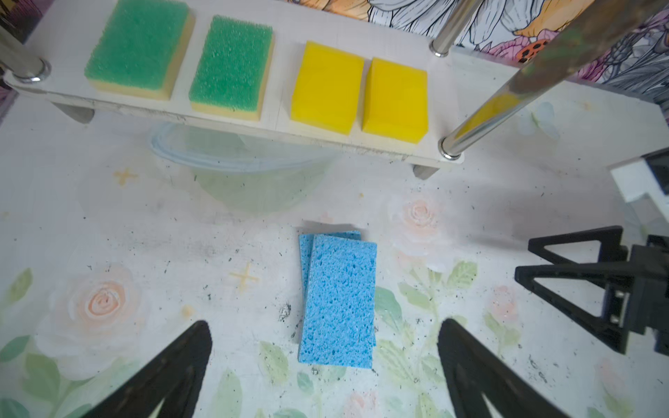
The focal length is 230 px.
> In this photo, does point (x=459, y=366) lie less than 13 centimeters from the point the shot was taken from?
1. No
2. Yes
2
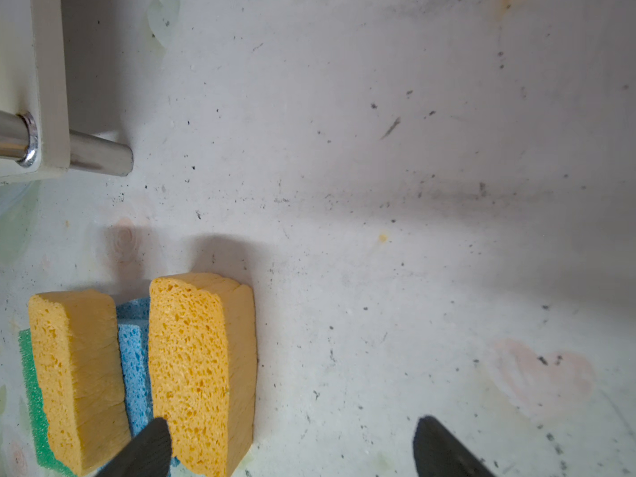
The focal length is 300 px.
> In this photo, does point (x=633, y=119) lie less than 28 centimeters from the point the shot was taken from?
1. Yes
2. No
1
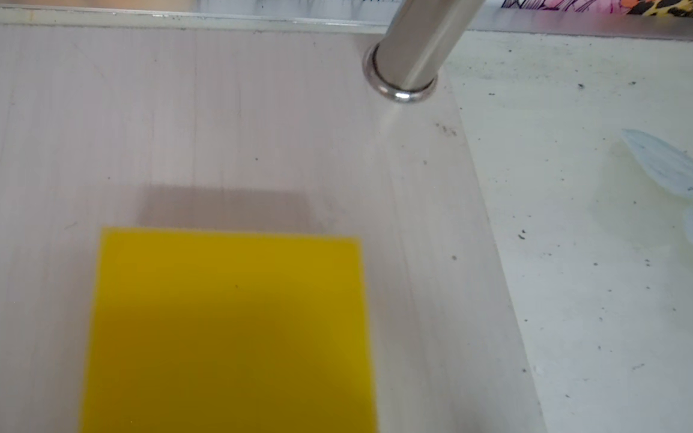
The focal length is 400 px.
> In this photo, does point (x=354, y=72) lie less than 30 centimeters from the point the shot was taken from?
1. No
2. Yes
2
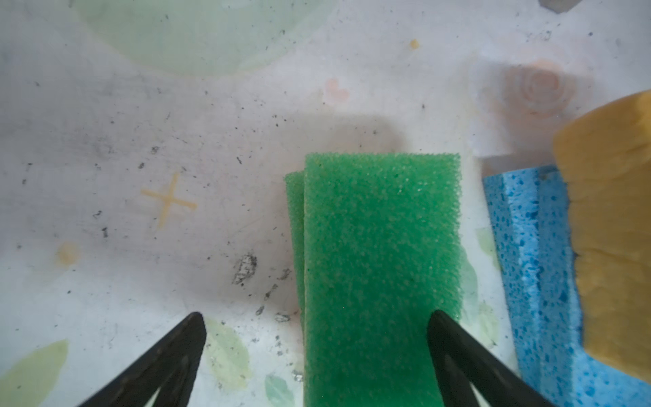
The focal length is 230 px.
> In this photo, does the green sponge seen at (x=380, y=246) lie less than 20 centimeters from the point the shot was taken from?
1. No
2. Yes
2
